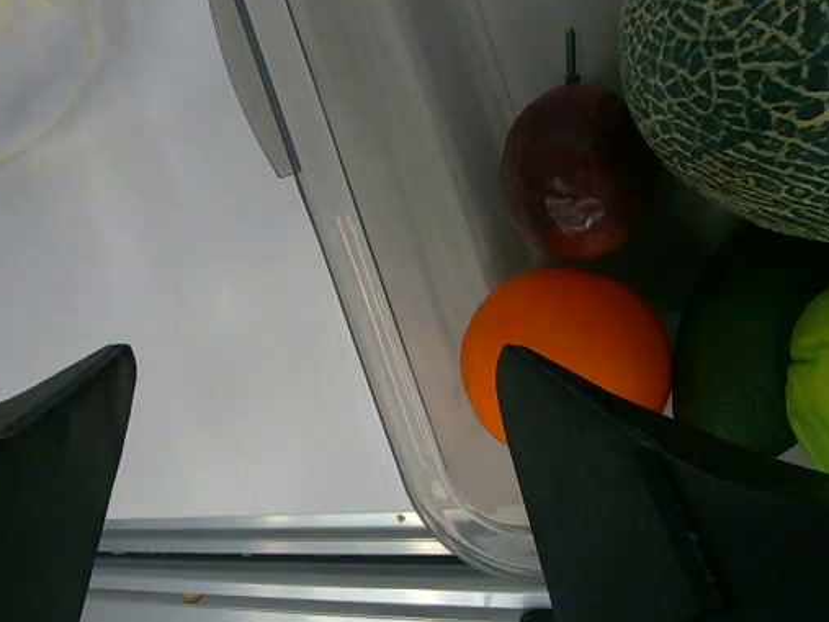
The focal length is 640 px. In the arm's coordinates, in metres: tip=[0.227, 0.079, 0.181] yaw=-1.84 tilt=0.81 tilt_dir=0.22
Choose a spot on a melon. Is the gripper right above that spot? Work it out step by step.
Melon: at (730, 10)
Spot straight below the gripper: (479, 260)
Gap right in the image ≈ 0.083 m
Gap up in the image ≈ 0.080 m
Image right, in the arm's axes = (cos(yaw), sin(yaw)) = (cos(-1.84), sin(-1.84)) = (-0.266, -0.964)
Image up, in the arm's axes = (-sin(yaw), cos(yaw)) = (0.964, -0.266)
Move = gap right · image right + gap up · image up = 0.083 · (-0.266, -0.964) + 0.080 · (0.964, -0.266) = (0.055, -0.101) m
Goal = tip + move = (0.227, 0.079) + (0.055, -0.101) = (0.282, -0.022) m
Distance to move = √(0.055² + (-0.101)²) = 0.115 m
Lined up (within 0.02 m)? 0.115 ≥ 0.02, so no
